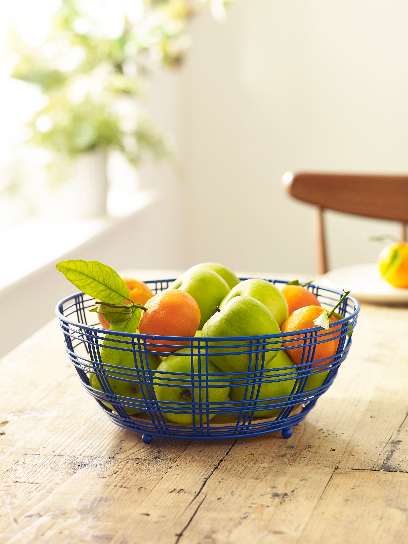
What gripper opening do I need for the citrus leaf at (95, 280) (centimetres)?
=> Roughly 3.2 centimeters.
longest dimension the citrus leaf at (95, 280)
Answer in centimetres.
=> Looks like 7.6 centimeters.
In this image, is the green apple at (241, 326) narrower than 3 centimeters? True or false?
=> False.
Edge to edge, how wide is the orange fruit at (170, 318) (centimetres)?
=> Somewhere near 6.0 centimeters.
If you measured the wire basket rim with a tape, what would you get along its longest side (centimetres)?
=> About 28.5 centimeters, I think.
